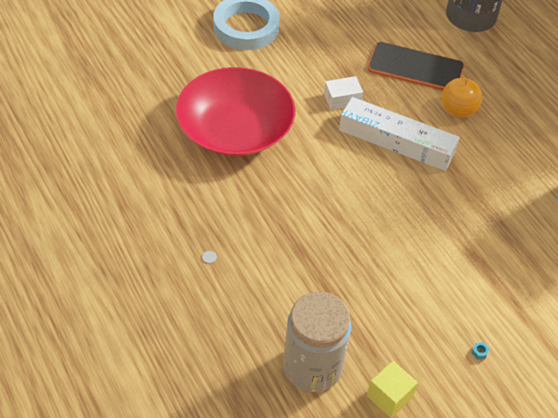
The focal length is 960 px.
Prompt: When you look at this picture and think about how far things are from the camera, which would you say is nearer, the bowl seen at [235, 111] or the jar seen at [316, 341]?
Response: The jar.

Prompt: What's the straight distance from the bowl seen at [235, 111] over to the jar seen at [316, 341]? No need to be exact.
Response: 0.5 m.

Prompt: Any idea how far the box seen at [398, 133] is from the surface at [285, 352]? No need to be exact.
Response: 0.4 m.

Prompt: Quick one: depth of the nut seen at [480, 347]? No need to be exact.
Response: 1.2 m.

Prompt: Guess how far the surface at [291, 151] is from the lens. No need to be exact.
Response: 1.4 m.

Prompt: Tell me how far it is between the nut seen at [480, 347] and the surface at [360, 100]. No need to be exact.
Response: 0.4 m.

Prompt: Give the 3D distance separating the surface at [291, 151] and the surface at [65, 70]. No need to be exact.
Response: 0.4 m.

Prompt: Give me the depth of the box seen at [398, 133]. No need to be exact.
Response: 1.4 m.

